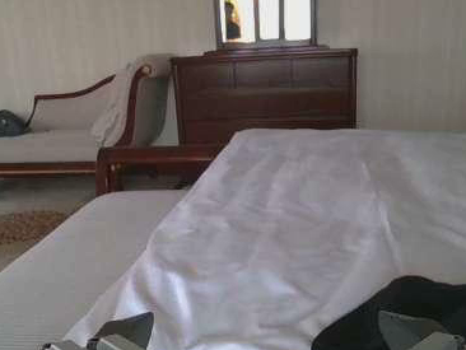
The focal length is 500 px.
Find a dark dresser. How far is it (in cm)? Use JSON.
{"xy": [231, 92], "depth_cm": 316.2}
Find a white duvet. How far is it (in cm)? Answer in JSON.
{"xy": [302, 220], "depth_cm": 88.8}
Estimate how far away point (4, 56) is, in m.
3.704
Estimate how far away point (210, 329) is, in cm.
58.1
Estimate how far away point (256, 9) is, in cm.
339.2
